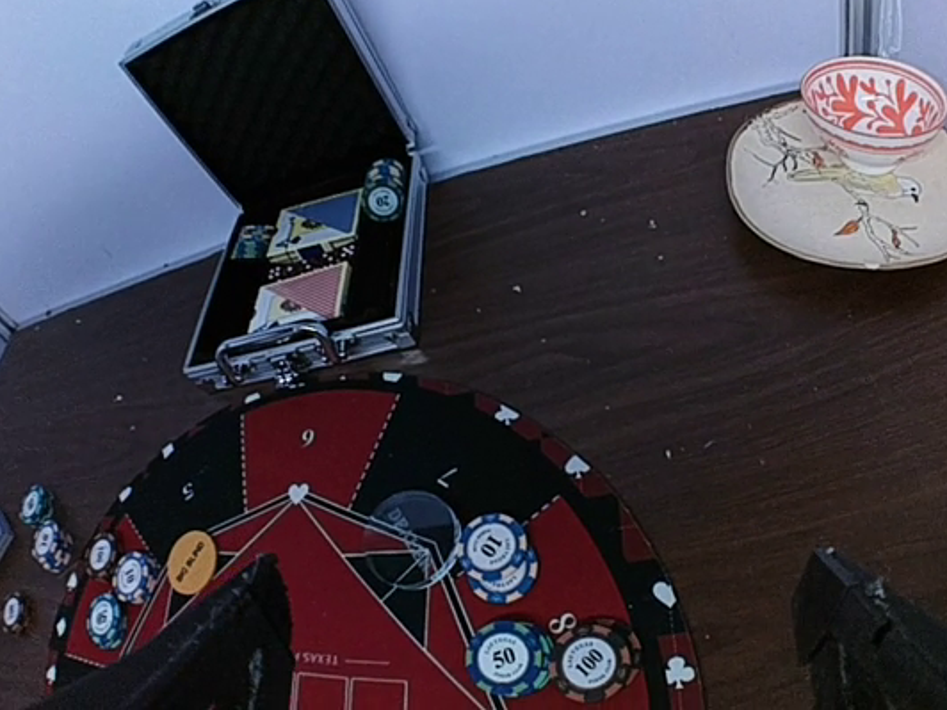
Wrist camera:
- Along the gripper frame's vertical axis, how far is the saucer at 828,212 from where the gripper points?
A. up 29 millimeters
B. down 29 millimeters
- B.
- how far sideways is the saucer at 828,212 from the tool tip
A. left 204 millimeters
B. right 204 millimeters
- B.
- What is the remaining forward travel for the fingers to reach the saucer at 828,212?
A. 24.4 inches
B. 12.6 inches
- B.
